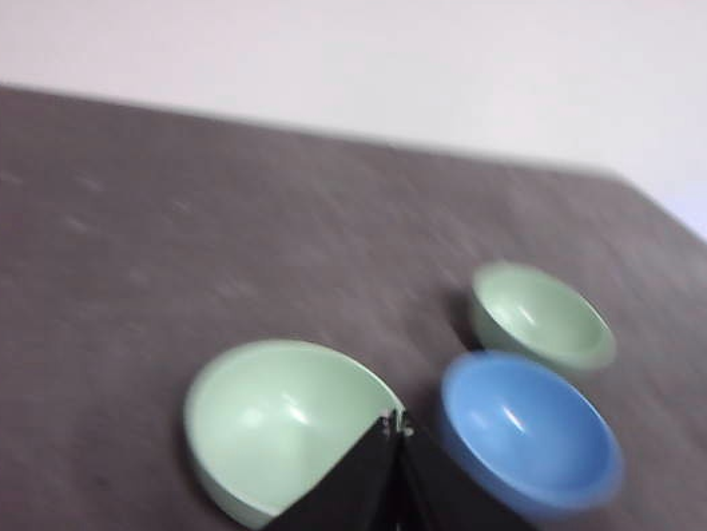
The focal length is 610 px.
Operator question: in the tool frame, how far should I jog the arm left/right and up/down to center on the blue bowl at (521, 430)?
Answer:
Right by 0.104 m, down by 0.196 m.
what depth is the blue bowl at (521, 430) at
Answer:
Roughly 0.500 m.
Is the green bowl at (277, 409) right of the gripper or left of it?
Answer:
Left.
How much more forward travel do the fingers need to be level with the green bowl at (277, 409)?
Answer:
Roughly 0.251 m.
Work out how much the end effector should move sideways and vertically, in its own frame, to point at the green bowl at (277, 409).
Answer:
Left by 0.082 m, down by 0.139 m.
